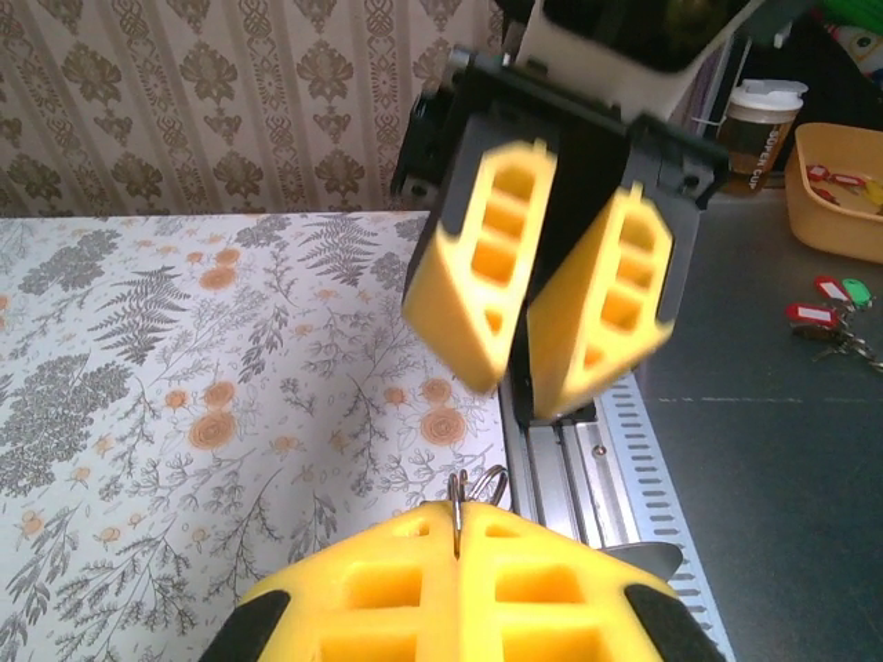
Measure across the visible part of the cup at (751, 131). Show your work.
True span ≈ 8.6 cm
Opposite edges: (724, 118), (782, 146)
Span in the image = sqrt((782 - 724)^2 + (146 - 118)^2) = 64 px
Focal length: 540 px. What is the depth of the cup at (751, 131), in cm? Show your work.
Depth = focal length * true span / span in the image = 540 * 8.6 / 64 = 72.6 cm
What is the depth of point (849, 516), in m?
0.415
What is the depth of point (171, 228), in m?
0.690
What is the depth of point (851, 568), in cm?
38.8
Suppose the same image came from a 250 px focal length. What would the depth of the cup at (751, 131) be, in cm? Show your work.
Depth = focal length * true span / span in the image = 250 * 8.6 / 64 = 33.6 cm
